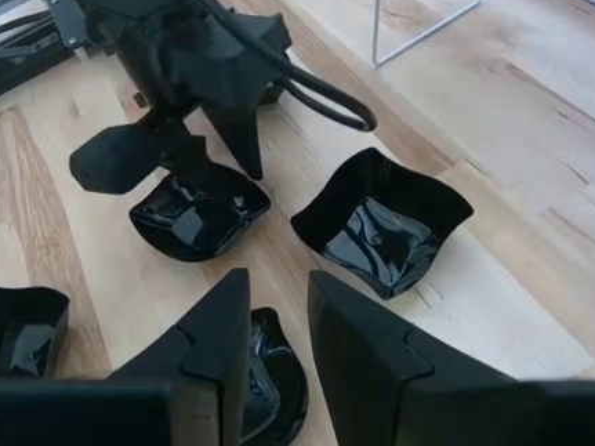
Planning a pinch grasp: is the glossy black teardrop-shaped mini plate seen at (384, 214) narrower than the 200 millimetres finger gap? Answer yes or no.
Yes

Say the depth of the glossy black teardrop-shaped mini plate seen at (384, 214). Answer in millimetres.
Estimated at 313 millimetres.

